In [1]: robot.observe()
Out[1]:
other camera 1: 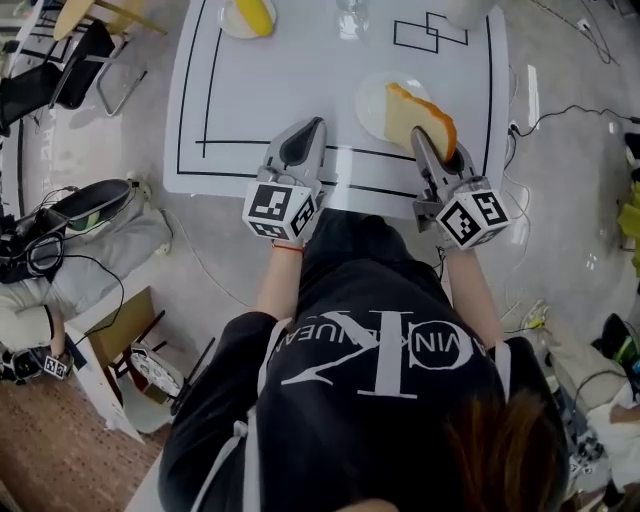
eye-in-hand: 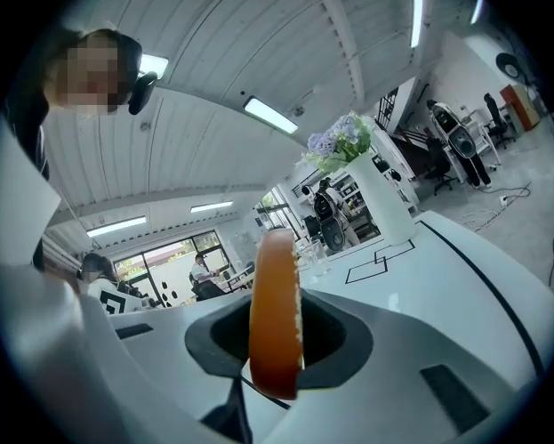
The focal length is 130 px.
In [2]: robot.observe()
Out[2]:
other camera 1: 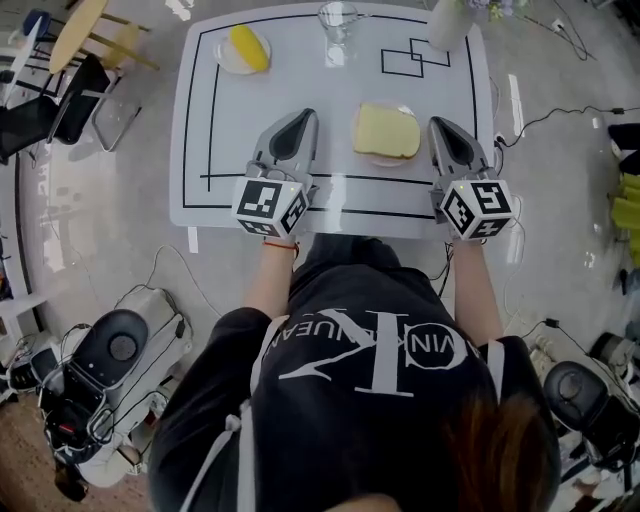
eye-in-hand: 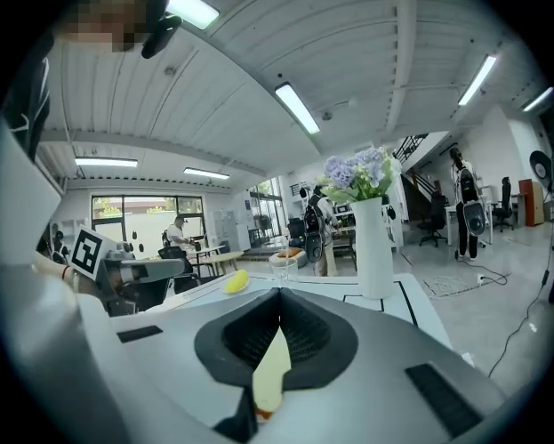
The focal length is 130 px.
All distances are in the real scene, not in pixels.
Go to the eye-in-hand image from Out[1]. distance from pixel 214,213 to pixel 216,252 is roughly 1.41 meters
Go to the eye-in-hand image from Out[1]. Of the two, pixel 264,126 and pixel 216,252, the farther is pixel 216,252.
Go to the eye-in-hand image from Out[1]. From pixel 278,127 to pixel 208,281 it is 2.97 meters.
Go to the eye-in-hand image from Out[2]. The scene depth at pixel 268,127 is 2.29 meters.
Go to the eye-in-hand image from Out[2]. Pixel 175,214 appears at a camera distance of 3.91 meters.
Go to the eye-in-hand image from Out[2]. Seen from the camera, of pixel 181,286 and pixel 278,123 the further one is pixel 278,123.
